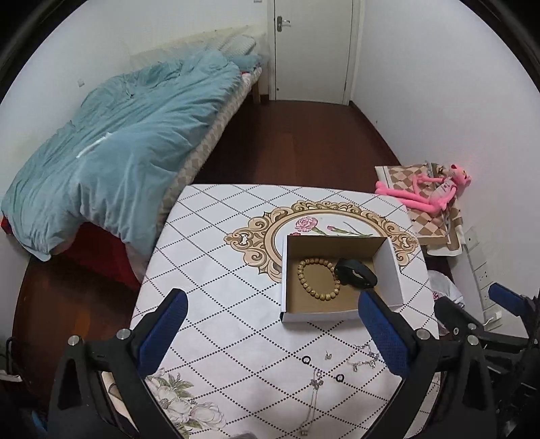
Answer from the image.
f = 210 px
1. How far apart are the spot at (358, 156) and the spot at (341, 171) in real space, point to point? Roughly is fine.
around 0.3 meters
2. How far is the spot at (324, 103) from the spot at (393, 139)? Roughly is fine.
around 1.2 meters
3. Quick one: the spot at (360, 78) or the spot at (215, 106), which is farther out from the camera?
the spot at (360, 78)
